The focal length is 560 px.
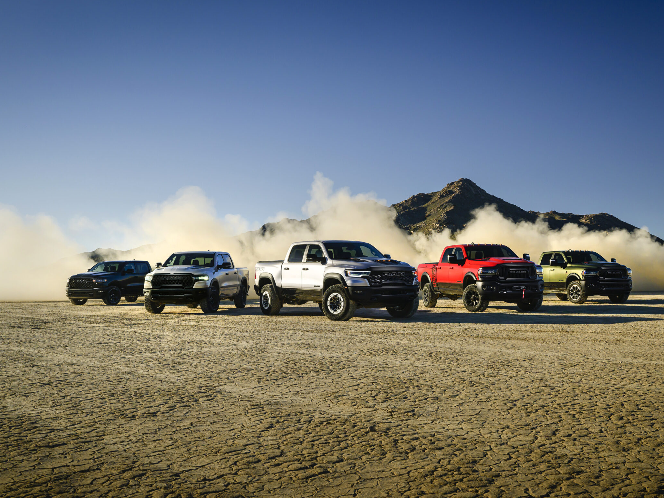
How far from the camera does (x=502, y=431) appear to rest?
4628mm

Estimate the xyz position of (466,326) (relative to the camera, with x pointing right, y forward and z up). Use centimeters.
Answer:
(325, 1332, -189)

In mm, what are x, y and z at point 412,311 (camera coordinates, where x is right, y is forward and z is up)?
(2369, 16219, -1831)

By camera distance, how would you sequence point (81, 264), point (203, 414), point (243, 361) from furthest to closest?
1. point (81, 264)
2. point (243, 361)
3. point (203, 414)

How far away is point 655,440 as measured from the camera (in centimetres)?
429

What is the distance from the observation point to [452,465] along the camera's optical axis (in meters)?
3.85

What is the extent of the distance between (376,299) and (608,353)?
7268 mm

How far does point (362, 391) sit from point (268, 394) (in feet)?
3.46

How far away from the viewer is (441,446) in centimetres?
427

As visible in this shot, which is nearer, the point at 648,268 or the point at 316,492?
the point at 316,492

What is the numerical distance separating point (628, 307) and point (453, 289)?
6.85m

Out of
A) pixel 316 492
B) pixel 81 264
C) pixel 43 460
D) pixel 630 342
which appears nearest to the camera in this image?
pixel 316 492

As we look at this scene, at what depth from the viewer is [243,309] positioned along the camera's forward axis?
21.7m

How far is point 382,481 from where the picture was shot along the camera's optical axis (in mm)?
3588

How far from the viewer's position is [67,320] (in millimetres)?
17046

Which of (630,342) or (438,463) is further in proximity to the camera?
(630,342)

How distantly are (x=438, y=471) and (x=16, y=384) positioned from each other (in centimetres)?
573

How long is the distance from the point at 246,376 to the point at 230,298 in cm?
1384

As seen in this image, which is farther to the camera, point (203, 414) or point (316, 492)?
point (203, 414)

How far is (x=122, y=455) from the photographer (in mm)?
4227

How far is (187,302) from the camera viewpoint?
18.7 metres

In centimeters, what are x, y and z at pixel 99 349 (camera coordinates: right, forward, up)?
(-424, 1036, -184)

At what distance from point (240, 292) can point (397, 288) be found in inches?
311
